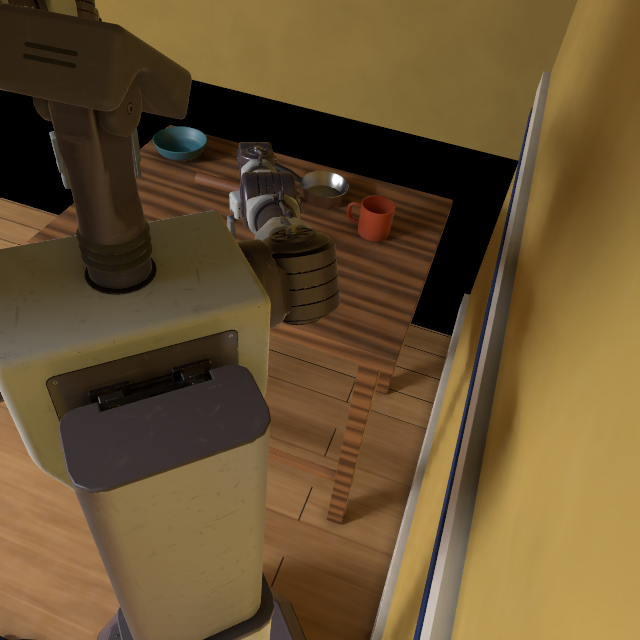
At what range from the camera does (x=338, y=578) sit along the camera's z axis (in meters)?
1.800

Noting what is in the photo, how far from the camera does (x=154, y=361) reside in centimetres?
57.0

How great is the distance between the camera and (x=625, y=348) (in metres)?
0.403

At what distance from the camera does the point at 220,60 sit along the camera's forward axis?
402.0 centimetres

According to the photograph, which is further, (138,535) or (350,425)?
(350,425)

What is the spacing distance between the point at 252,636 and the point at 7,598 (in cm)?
119.3

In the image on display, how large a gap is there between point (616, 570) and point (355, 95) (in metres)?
3.894

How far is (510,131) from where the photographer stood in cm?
367.4

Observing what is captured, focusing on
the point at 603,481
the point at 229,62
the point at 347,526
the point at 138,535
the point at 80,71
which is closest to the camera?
the point at 603,481

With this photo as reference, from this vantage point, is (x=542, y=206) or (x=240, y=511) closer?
(x=240, y=511)

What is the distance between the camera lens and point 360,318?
1.370 meters

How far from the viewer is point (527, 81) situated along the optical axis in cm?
345.4

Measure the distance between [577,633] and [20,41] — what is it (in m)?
0.523

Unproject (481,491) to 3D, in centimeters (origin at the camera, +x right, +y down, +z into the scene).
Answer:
(21.5, 22.9, 78.7)

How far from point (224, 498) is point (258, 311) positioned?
185 millimetres

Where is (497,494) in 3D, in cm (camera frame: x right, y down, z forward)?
(20.3, 20.0, 67.7)

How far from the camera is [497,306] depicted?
3.613 ft

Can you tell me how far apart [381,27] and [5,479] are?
311.0cm

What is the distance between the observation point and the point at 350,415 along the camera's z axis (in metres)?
1.523

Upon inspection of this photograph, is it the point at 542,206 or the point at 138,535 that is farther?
the point at 542,206

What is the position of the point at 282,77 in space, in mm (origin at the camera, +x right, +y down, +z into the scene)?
(-251, -1622, 3949)

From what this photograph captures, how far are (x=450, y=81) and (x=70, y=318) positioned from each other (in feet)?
11.602

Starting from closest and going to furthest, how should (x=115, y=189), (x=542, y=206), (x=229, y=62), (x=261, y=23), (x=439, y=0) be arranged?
(x=115, y=189) < (x=542, y=206) < (x=439, y=0) < (x=261, y=23) < (x=229, y=62)
